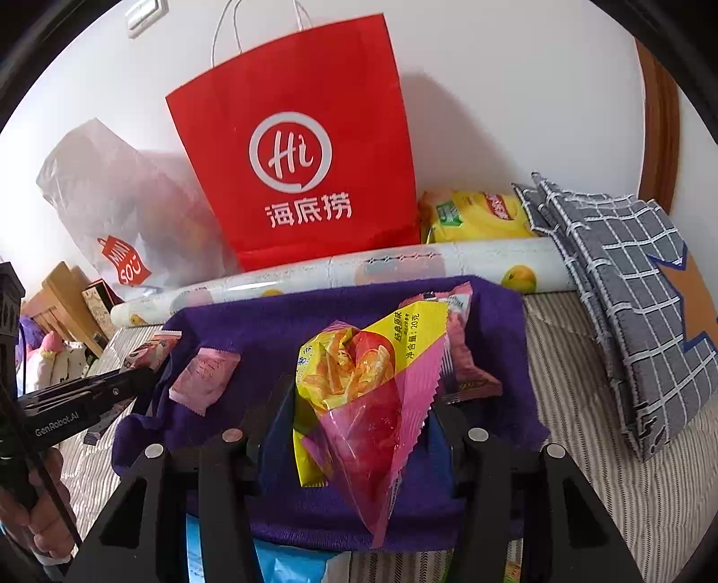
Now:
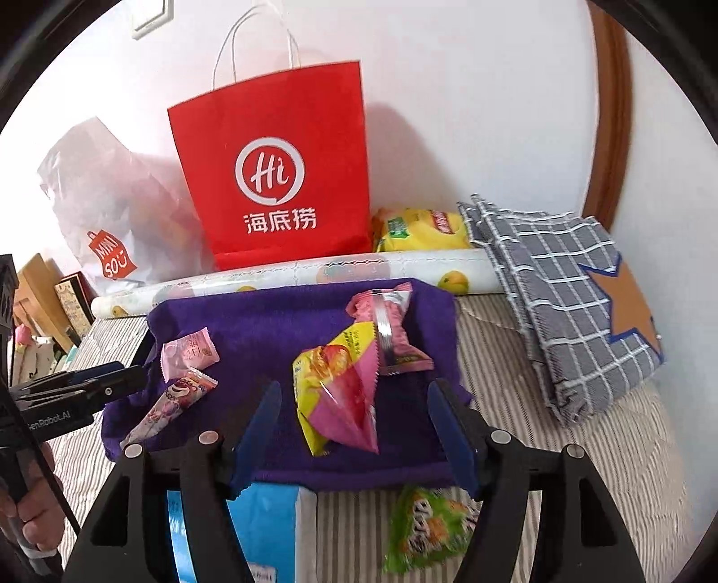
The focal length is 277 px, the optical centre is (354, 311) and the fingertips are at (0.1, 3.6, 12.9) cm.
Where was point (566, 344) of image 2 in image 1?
[649, 358]
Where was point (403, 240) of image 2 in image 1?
[456, 228]
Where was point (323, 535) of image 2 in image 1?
out of view
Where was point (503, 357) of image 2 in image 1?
[577, 371]
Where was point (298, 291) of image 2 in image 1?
[332, 295]
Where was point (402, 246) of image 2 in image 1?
[456, 235]
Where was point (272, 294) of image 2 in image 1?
[301, 299]
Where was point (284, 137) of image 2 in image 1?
[303, 110]
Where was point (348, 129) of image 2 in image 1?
[378, 95]
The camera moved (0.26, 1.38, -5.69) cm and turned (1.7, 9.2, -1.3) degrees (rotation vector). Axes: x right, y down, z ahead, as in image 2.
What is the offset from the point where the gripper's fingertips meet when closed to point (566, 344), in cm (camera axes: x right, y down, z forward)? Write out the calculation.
Same point in image 1: (649, 358)
Lens distortion: too large to triangulate
Depth: about 21.0 cm
Right of the camera: about 20.8 cm
Down from the camera: about 3.2 cm
From the fingertips = (right, down, depth) - fingertips = (20.8, 3.2, 21.0) - (0.1, 3.6, 12.9) = (20.7, -0.4, 8.1) cm
Between the fingers? no
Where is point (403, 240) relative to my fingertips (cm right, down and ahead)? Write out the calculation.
Same point in image 1: (456, 228)
Lens distortion: small
Without the rotation = (456, 228) rotated by (-1.7, -9.2, 1.3) degrees = (409, 242)
Disparity in x = 409 - 403 = 6 px, too small to triangulate
Depth: about 35.1 cm
Right of the camera: about 6.5 cm
Down from the camera: about -9.3 cm
From the fingertips = (right, down, depth) - fingertips = (6.5, -9.3, 35.1) - (0.1, 3.6, 12.9) = (6.4, -12.9, 22.2) cm
Between the fingers? no
